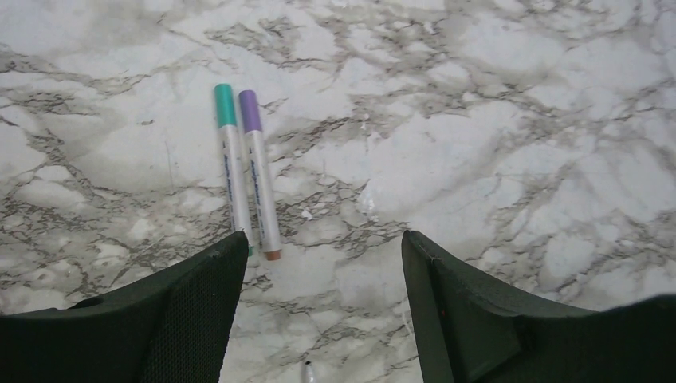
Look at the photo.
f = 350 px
right or left: the teal cap at 225,104 position relative to gripper in the photo? -> Left
Answer left or right: which side of the pale purple cap at 250,110 is the hand on in the photo? -> Right
